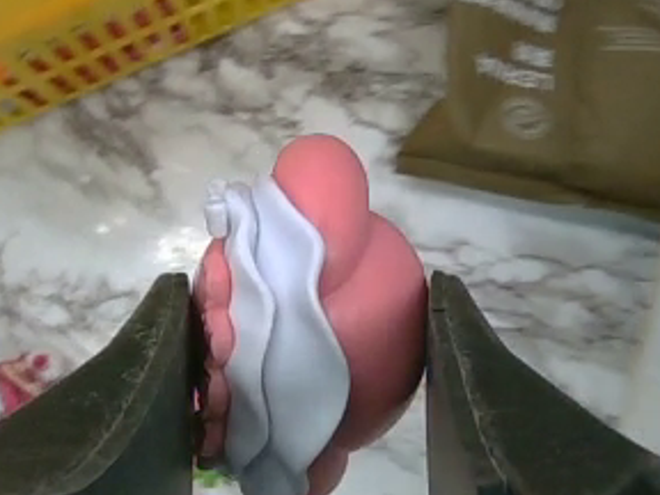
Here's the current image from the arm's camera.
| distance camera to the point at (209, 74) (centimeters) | 56 |
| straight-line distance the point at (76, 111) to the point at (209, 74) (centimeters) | 8 |
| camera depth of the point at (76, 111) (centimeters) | 55 |
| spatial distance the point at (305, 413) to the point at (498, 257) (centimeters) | 42 |
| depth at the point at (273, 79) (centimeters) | 55 |
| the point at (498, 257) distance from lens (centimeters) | 53 |
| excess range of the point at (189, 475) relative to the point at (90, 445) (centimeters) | 3 |
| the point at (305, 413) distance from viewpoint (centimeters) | 12 |
